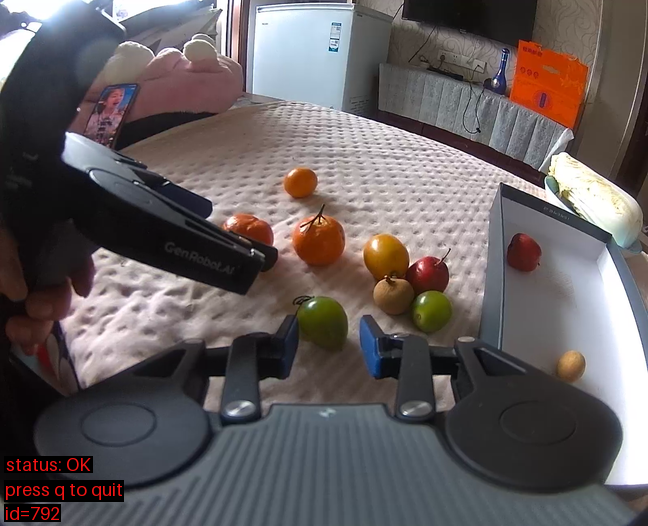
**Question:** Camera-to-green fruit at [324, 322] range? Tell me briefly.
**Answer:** I'd say 14.9 cm.

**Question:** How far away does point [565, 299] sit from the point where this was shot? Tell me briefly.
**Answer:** Close to 21.5 cm.

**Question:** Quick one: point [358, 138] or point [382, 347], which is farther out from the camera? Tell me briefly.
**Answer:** Point [358, 138] is further.

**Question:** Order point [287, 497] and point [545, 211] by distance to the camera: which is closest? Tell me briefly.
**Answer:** Going with point [287, 497].

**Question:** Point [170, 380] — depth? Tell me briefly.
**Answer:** 6.1 cm, roughly.

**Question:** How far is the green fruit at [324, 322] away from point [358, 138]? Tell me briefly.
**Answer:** About 39.5 cm, straight-line.

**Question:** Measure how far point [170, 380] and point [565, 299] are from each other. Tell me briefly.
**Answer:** My estimate is 30.4 cm.

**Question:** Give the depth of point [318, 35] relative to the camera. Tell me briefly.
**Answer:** 153.1 cm.

